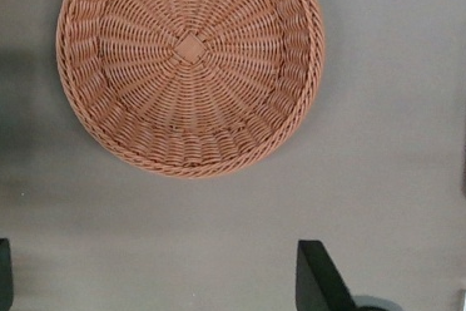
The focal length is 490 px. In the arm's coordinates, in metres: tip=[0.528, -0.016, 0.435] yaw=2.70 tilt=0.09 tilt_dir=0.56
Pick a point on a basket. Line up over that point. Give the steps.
Basket: pixel (192, 29)
Going straight down, the gripper lands at: (199, 49)
Offset right in the picture: about -0.008 m
Offset up in the picture: about 0.024 m
Picture right, in the arm's axes = (cos(yaw), sin(yaw)) = (cos(2.70), sin(2.70)) = (-0.904, 0.427)
Picture up, in the arm's axes = (-sin(yaw), cos(yaw)) = (-0.427, -0.904)
Move = offset right * picture right + offset up * picture up = -0.008 * (-0.904, 0.427) + 0.024 * (-0.427, -0.904) = (-0.003, -0.025) m
Goal = tip + move = (0.528, -0.016) + (-0.003, -0.025) = (0.525, -0.041) m
Distance to move = sqrt((-0.003)^2 + (-0.025)^2) = 0.025 m
Lined up before the move (within 0.02 m)? 0.025 >= 0.02, so no
